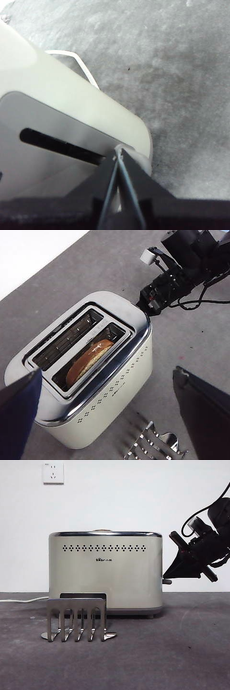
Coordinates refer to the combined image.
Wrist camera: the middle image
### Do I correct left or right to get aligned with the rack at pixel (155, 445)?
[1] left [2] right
[2] right

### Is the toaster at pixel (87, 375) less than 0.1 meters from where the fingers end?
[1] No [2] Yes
[1] No

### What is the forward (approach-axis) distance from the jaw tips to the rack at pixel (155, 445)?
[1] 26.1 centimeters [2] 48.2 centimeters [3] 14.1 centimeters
[1] 26.1 centimeters

